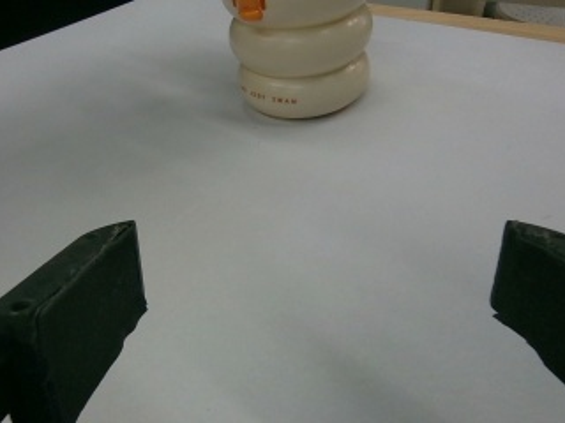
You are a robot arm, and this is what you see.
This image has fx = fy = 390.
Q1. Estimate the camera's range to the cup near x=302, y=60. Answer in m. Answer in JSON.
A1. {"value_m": 0.249}

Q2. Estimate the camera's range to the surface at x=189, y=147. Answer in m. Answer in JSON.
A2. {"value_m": 0.275}

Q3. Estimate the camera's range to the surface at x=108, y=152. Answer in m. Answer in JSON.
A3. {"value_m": 0.281}

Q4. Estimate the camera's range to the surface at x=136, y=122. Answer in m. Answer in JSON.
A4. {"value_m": 0.309}

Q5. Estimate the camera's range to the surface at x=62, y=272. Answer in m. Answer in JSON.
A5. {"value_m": 0.066}

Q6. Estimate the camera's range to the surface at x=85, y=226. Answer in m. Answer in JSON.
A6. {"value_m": 0.226}

